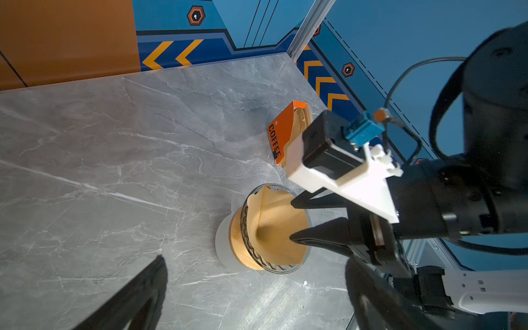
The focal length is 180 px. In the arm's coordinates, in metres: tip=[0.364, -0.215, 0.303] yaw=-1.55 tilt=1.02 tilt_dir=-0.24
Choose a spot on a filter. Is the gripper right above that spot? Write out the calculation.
Filter: at (271, 225)
Spot straight below the gripper: (190, 270)
Gap right in the image ≈ 0.100 m
Gap up in the image ≈ 0.057 m
Image right, in the arm's axes = (cos(yaw), sin(yaw)) = (cos(-1.55), sin(-1.55)) = (0.021, -1.000)
Image up, in the arm's axes = (-sin(yaw), cos(yaw)) = (1.000, 0.021)
Move = gap right * image right + gap up * image up = 0.100 * (0.021, -1.000) + 0.057 * (1.000, 0.021) = (0.059, -0.099) m
Goal = tip + move = (0.364, -0.215) + (0.059, -0.099) = (0.423, -0.314) m
Distance to move = sqrt(0.059^2 + (-0.099)^2) = 0.115 m
Lined up (within 0.02 m)? 0.115 >= 0.02, so no
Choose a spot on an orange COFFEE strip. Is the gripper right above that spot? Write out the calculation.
Orange COFFEE strip: at (281, 134)
Spot straight below the gripper: (190, 270)
Gap right in the image ≈ 0.171 m
Gap up in the image ≈ 0.286 m
Image right, in the arm's axes = (cos(yaw), sin(yaw)) = (cos(-1.55), sin(-1.55)) = (0.021, -1.000)
Image up, in the arm's axes = (-sin(yaw), cos(yaw)) = (1.000, 0.021)
Move = gap right * image right + gap up * image up = 0.171 * (0.021, -1.000) + 0.286 * (1.000, 0.021) = (0.290, -0.165) m
Goal = tip + move = (0.364, -0.215) + (0.290, -0.165) = (0.654, -0.380) m
Distance to move = sqrt(0.290^2 + (-0.165)^2) = 0.334 m
Lined up (within 0.02 m)? 0.334 >= 0.02, so no
